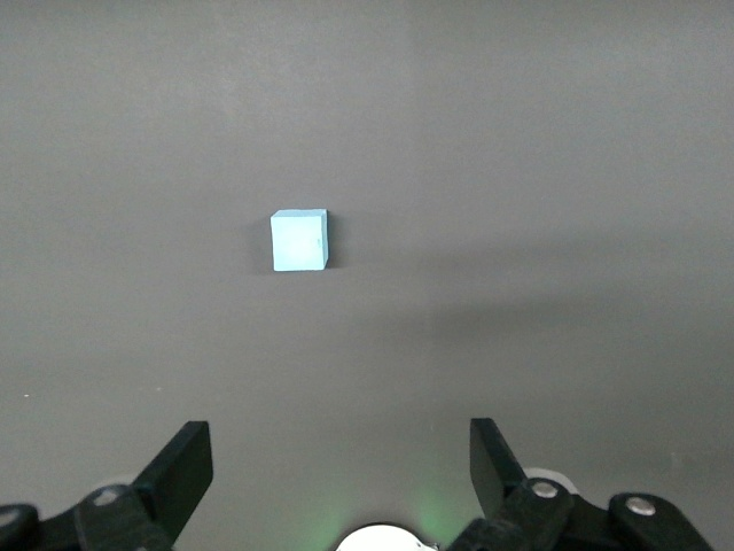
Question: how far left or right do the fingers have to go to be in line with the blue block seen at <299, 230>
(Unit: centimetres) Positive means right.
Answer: -6.5

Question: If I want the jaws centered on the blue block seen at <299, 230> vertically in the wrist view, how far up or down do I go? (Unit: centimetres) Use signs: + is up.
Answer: 8.8

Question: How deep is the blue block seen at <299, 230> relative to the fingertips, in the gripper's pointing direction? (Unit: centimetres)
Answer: 31.6

